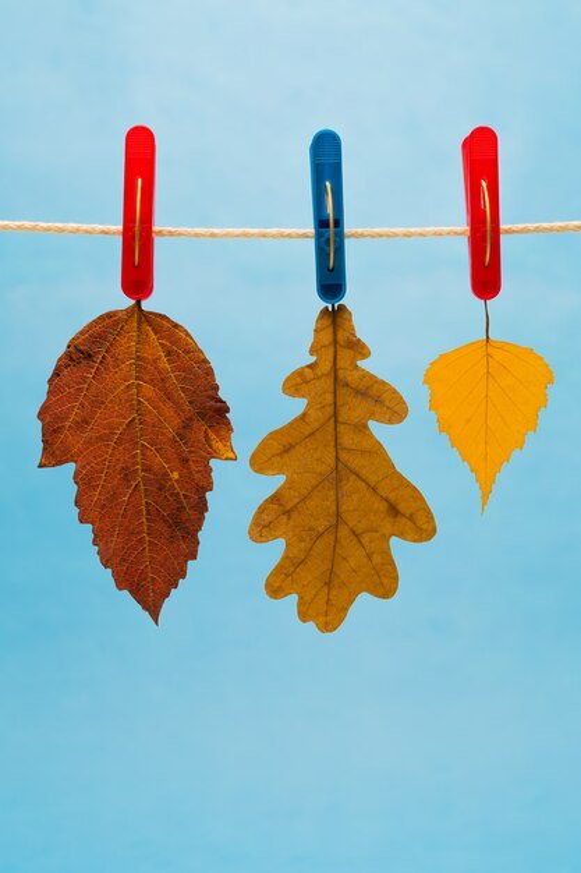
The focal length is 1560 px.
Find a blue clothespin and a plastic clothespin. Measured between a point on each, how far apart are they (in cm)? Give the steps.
Blue clothespin: at (328, 215), depth ≈ 62.0 cm
Plastic clothespin: at (482, 211), depth ≈ 63.4 cm
Difference in the image plane ≈ 6.3 cm
Depth difference = 63.4 - 62.0 = 1.4 cm
Distance = sqrt(difference in the image plane^2 + depth difference^2) = sqrt(6.3^2 + 1.4^2) = 6.5 cm
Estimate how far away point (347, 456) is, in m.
0.62
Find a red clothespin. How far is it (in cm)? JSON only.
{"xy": [138, 214], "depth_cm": 61.5}
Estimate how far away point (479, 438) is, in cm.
64.3
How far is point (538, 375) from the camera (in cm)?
64.3
